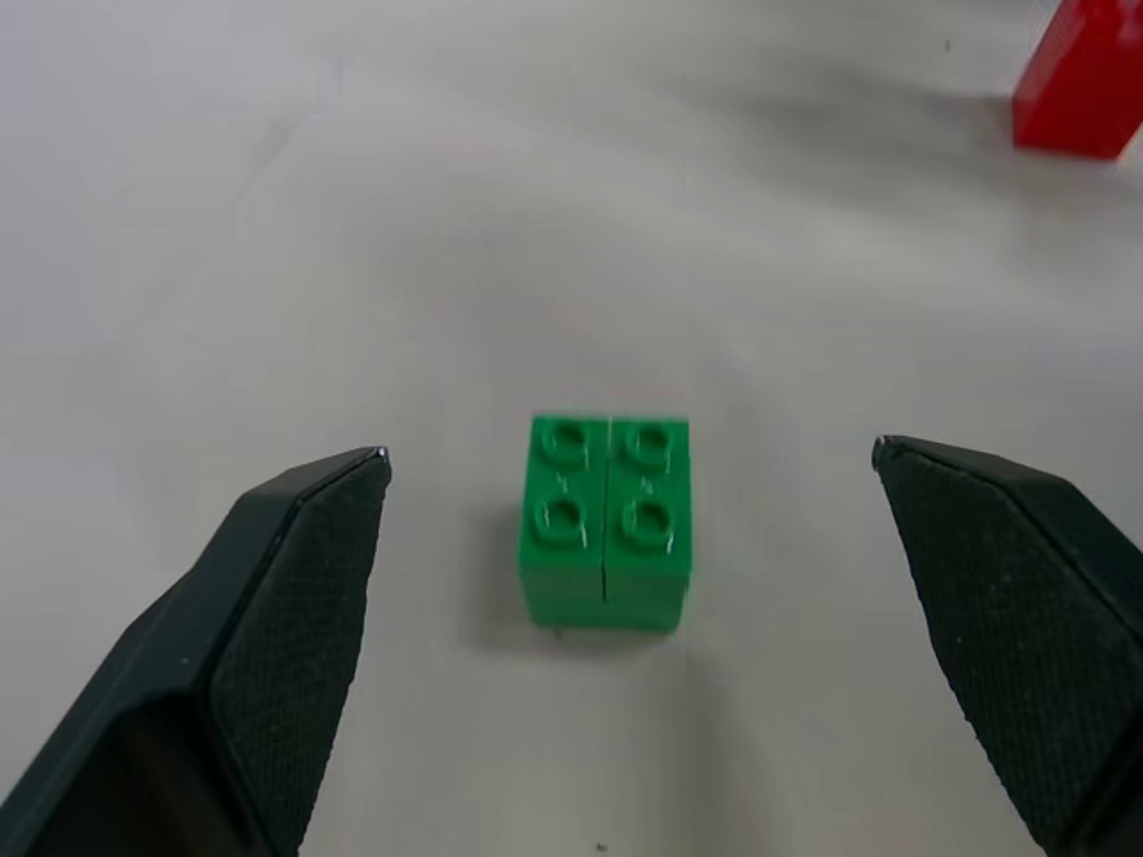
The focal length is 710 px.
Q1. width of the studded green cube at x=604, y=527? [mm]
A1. 31 millimeters

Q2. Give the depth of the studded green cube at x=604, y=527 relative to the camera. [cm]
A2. 13.2 centimeters

